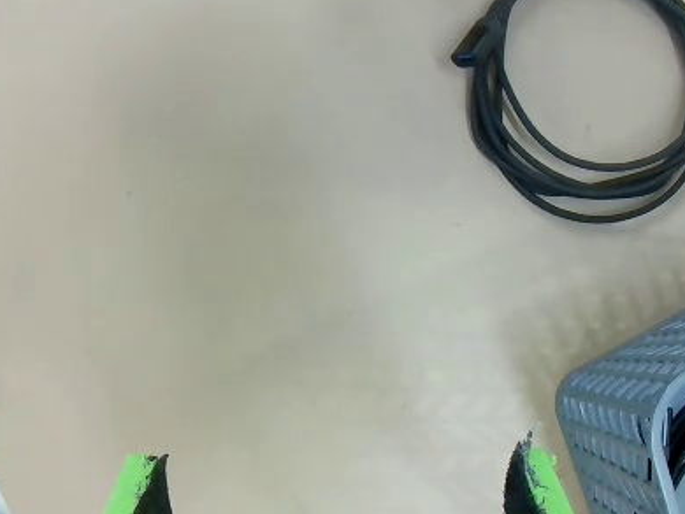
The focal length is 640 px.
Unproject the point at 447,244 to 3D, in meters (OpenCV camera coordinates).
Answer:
(0.055, -0.007, 0.334)

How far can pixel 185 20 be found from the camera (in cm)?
33.9

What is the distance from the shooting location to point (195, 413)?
0.320 meters

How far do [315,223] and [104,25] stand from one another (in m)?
0.172

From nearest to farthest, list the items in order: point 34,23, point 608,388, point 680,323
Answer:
point 608,388 < point 680,323 < point 34,23

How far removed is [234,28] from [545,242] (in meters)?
0.210

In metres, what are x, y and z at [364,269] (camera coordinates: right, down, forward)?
(0.011, 0.006, 0.331)

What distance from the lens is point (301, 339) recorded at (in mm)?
326

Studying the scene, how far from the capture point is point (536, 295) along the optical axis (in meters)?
0.334

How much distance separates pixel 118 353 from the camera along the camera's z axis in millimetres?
321

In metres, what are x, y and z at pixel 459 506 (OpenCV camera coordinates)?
(0.063, 0.134, 0.322)

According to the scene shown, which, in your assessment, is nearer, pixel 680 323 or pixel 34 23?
pixel 680 323

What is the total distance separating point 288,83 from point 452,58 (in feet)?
0.291

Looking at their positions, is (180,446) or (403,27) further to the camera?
(403,27)

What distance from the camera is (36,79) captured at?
33.2 cm

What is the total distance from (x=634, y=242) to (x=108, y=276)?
0.294 m

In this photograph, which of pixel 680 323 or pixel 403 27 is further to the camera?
pixel 403 27

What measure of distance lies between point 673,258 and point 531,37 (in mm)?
154

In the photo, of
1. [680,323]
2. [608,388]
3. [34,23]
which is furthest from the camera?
[34,23]

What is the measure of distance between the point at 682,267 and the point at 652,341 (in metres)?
0.067

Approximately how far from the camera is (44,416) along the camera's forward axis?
0.316 m

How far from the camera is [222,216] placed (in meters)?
0.330

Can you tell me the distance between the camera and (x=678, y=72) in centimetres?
35.1
